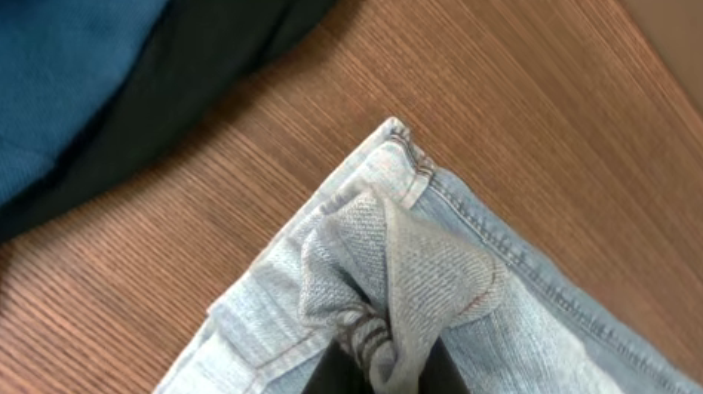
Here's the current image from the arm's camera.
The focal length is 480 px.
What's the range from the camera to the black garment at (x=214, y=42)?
The black garment at (x=214, y=42) sits 0.192 metres from the camera.

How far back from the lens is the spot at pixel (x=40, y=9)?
Looking through the camera, the spot at pixel (x=40, y=9) is about 0.175 metres away.

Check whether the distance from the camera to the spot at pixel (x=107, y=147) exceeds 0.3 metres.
No.

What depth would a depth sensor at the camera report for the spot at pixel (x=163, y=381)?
The estimated depth of the spot at pixel (x=163, y=381) from the camera is 0.208 metres.

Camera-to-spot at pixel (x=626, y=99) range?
The spot at pixel (x=626, y=99) has a depth from the camera of 0.303 metres.

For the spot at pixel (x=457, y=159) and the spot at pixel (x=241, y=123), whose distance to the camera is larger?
From the camera's viewpoint, the farther of the spot at pixel (x=457, y=159) and the spot at pixel (x=241, y=123) is the spot at pixel (x=457, y=159).

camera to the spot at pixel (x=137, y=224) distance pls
Measured from the camera, the spot at pixel (x=137, y=224) is 0.208 metres away.

